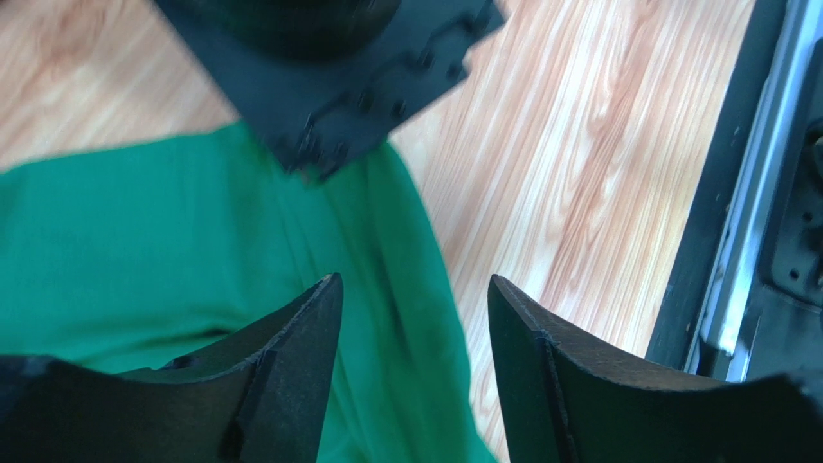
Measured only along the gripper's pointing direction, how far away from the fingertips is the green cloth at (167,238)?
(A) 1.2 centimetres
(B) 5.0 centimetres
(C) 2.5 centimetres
B
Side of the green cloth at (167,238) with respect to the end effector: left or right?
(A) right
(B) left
B
